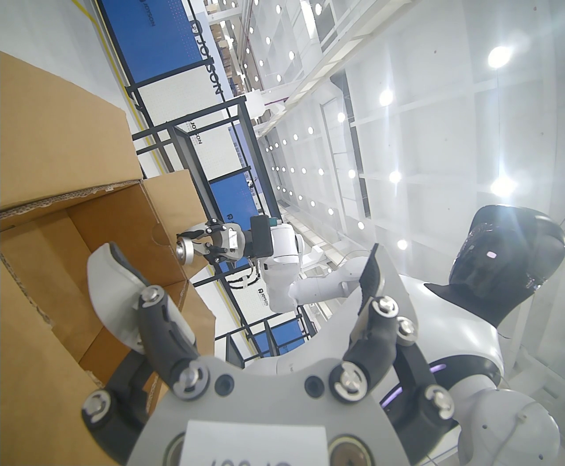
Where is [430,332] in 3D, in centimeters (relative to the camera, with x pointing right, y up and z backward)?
(29.7, -17.7, -37.7)

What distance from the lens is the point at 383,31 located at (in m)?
3.693

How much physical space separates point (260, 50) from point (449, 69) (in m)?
5.522

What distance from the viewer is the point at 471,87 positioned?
9.664ft

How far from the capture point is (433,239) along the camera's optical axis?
14.719ft

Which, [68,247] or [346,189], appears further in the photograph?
[346,189]

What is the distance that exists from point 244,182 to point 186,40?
179.7 cm

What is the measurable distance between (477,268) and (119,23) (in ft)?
12.349

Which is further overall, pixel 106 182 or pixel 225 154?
pixel 225 154

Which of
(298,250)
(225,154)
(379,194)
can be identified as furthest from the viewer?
(379,194)

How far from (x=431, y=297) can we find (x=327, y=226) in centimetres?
731.8

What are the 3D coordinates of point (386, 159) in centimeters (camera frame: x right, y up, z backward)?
(271.9, 179.9, -482.8)

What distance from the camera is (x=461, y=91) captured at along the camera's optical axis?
3.086 meters

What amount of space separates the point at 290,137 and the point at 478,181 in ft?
18.200

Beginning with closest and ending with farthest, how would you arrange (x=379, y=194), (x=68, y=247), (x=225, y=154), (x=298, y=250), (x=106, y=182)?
(x=106, y=182) → (x=68, y=247) → (x=298, y=250) → (x=225, y=154) → (x=379, y=194)

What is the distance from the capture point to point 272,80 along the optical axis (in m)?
6.713

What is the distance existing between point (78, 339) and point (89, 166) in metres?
0.278

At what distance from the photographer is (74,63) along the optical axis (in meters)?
1.528

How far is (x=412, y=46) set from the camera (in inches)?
135.18

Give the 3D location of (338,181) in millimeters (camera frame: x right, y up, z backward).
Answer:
(2079, 1682, -6406)

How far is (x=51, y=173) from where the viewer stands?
0.583ft

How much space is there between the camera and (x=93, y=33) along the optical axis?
195.8 cm

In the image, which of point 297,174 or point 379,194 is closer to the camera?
point 379,194
